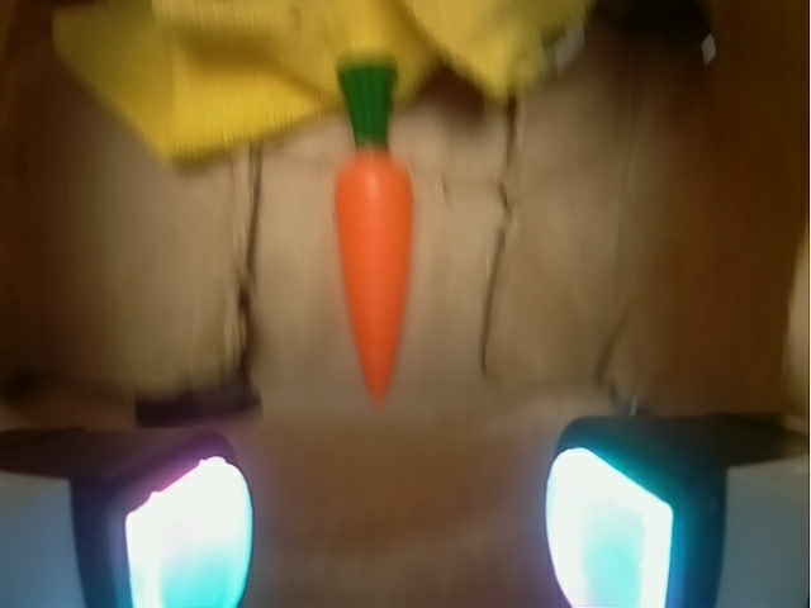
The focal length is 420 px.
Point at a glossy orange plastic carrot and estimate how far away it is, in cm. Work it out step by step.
Position in the image: (374, 260)
Endpoints: (374, 52), (374, 398)
Apparent size = 398 - 52 = 346 px
Real size ≈ 12.8 cm
Depth = focal length × real size / apparent size = 420 × 12.8 / 346 = 15.5 cm
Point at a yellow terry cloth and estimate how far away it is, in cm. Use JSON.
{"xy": [217, 89], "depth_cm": 14.8}
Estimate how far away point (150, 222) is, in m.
0.160
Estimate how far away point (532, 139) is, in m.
0.169
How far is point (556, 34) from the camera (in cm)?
11.7
